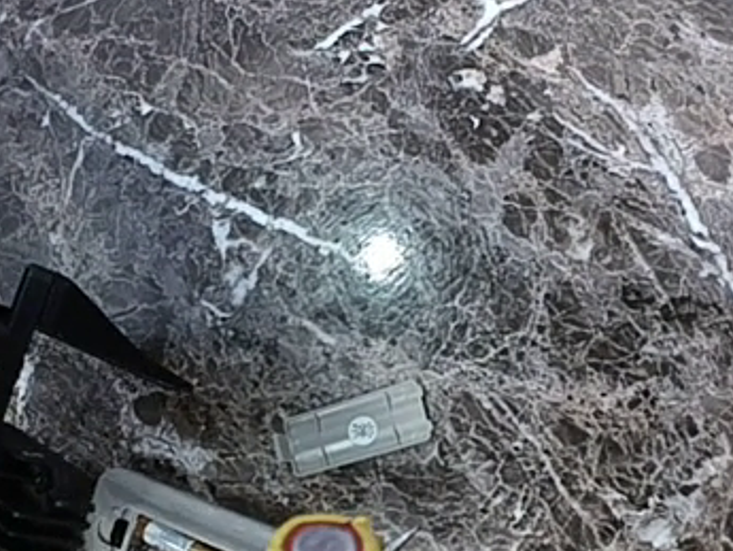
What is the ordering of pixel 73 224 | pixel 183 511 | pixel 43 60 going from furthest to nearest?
pixel 43 60, pixel 73 224, pixel 183 511

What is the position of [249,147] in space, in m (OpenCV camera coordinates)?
(-0.054, -0.060, 0.335)

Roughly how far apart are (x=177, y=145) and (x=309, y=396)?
147mm

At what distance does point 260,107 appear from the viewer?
0.342 meters

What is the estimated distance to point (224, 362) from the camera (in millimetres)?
300

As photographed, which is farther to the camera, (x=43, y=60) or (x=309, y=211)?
(x=43, y=60)

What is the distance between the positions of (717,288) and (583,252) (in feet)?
0.178

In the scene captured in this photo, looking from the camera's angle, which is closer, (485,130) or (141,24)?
(485,130)

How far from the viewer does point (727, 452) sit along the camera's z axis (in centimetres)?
23.4

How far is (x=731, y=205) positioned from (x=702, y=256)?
0.085 ft

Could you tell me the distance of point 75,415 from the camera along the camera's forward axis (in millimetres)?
312

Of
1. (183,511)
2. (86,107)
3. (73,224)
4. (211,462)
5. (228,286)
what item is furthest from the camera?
(86,107)

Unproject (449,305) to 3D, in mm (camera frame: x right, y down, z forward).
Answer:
(32, 11, 282)

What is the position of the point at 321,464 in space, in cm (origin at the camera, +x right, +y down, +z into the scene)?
(-1.7, 7.2, 27.1)

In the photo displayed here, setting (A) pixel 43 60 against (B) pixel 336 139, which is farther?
(A) pixel 43 60

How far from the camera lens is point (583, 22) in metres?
0.309

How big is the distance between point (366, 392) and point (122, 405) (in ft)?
0.371

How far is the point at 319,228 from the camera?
1.015ft

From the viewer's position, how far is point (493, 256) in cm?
28.4

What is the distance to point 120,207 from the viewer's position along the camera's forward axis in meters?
0.346

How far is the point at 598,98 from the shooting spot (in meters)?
0.295

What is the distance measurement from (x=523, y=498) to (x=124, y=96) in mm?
285

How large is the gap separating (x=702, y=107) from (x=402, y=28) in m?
0.142
